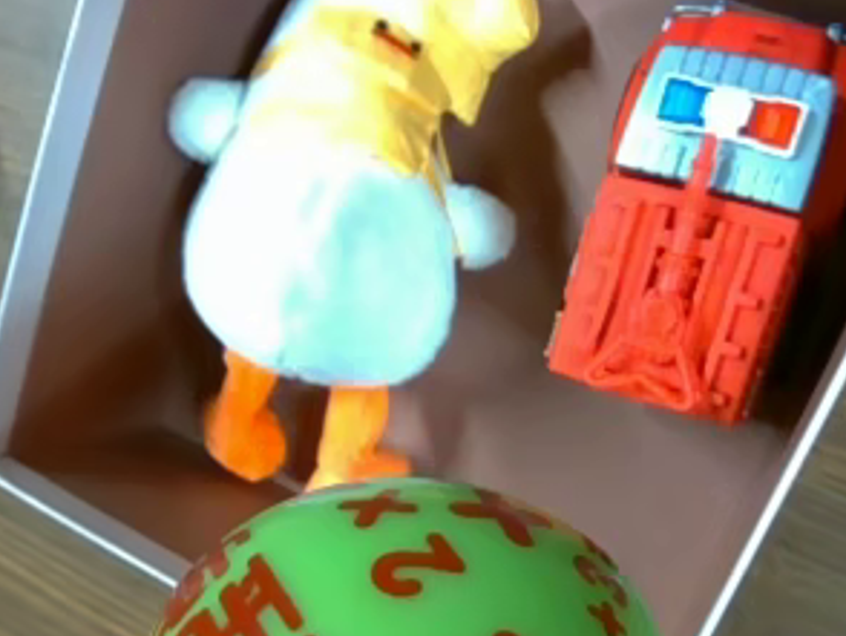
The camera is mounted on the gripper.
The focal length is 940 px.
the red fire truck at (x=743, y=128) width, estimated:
1.9 in
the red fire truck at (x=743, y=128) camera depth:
7.6 in
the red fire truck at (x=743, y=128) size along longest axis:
3.6 in
